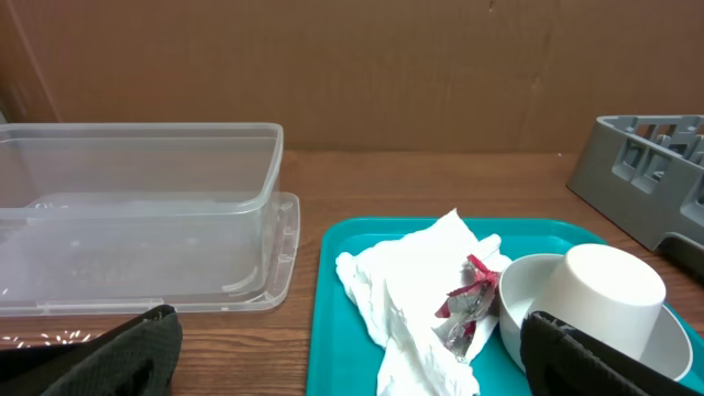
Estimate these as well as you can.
Prompt: To get to the teal tray at pixel (345, 353) in this view, which way must the white cup at pixel (602, 293) slide, left or right?
Response: Left

Prompt: Would the gripper fingertips overshoot the teal tray at pixel (345, 353) given a forward move of 70 mm?
Response: Nope

Prompt: Compared with the white cup at pixel (602, 293), is the teal tray at pixel (345, 353) down or up in the picture?
Response: Down

